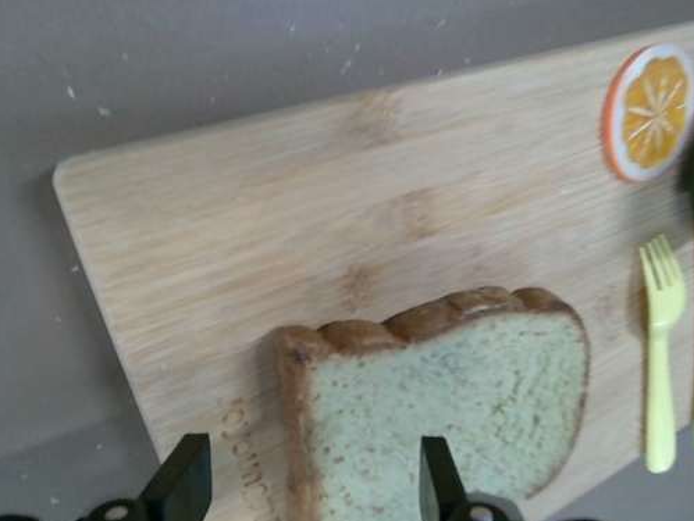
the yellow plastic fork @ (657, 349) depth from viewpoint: 11.1 in
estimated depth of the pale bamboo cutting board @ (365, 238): 7.5 in
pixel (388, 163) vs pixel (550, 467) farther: pixel (550, 467)
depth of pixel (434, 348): 7.7 in
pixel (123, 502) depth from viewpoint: 4.6 in
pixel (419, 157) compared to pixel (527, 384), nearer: pixel (419, 157)
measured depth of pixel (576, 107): 8.6 in
